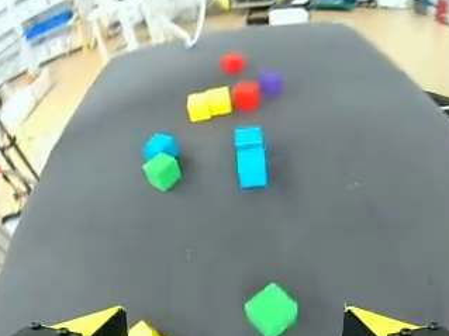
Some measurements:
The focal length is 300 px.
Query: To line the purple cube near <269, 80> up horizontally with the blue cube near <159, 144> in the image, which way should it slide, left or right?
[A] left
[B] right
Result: A
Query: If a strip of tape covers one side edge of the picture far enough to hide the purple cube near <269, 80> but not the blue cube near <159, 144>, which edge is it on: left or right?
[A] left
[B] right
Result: B
